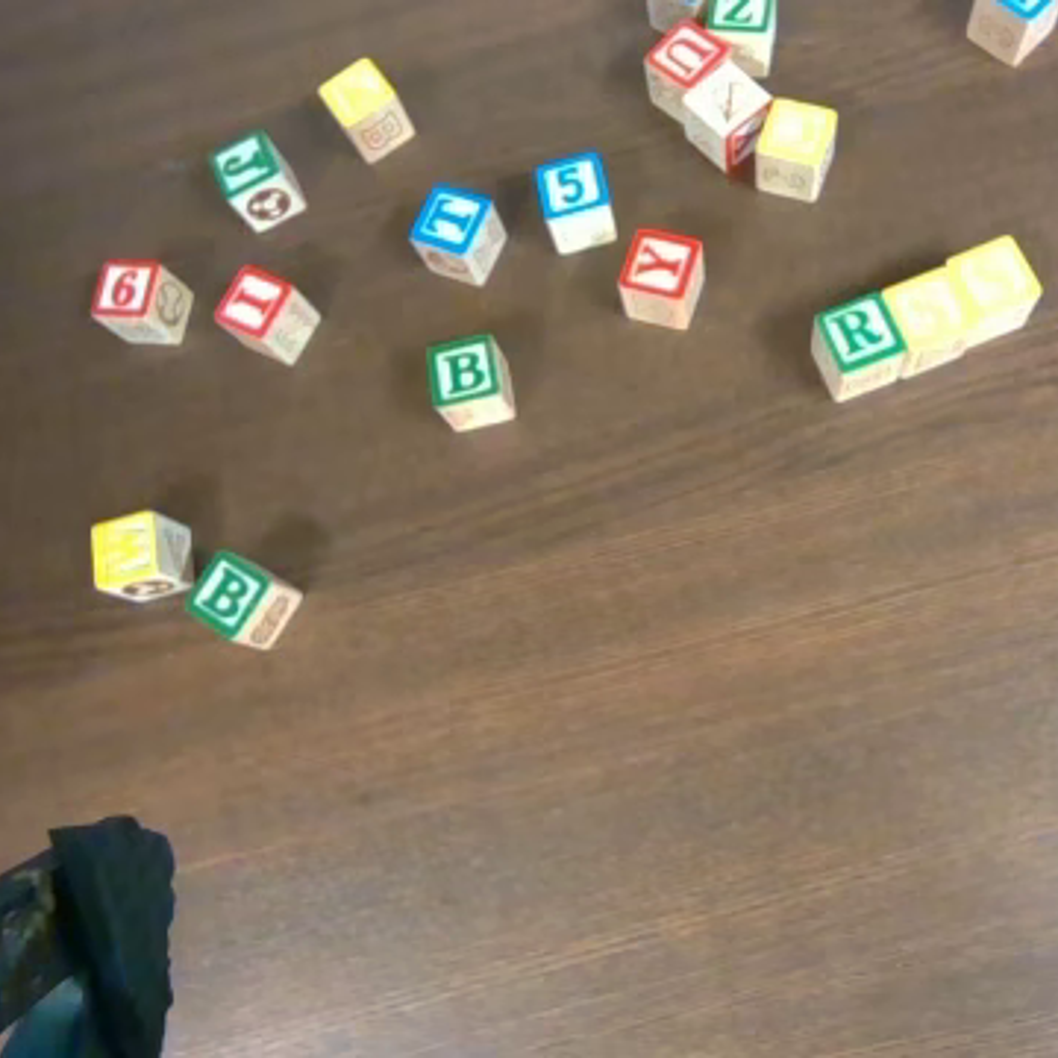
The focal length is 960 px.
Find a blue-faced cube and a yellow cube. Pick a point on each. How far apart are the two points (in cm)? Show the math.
Blue-faced cube: pixel (574, 189), depth ≈ 43.5 cm
Yellow cube: pixel (1000, 292), depth ≈ 39.7 cm
Gap in the image plane ≈ 18.9 cm
Depth gap = 43.5 - 39.7 = 3.8 cm
Straight-line distance = sqrt(gap in the image plane^2 + depth gap^2) = sqrt(18.9^2 + 3.8^2) = 19.3 cm
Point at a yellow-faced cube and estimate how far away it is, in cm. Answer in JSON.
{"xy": [145, 542], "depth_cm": 41.6}
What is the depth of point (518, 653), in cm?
41.4
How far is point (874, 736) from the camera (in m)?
0.387
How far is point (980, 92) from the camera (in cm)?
45.6
